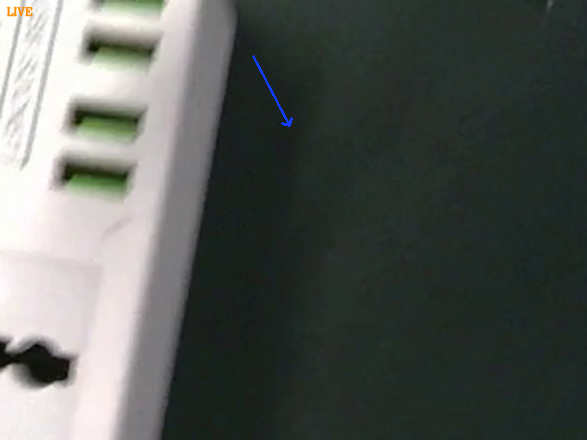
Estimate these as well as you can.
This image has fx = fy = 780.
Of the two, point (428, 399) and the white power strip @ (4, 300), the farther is point (428, 399).
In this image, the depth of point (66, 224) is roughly 12.1 cm.
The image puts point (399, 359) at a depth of 14.5 cm.
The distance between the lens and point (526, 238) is 14.7 cm.
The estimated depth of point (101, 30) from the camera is 12.4 cm.
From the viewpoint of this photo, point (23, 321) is 11.9 cm away.
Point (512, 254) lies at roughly 14.6 cm from the camera.
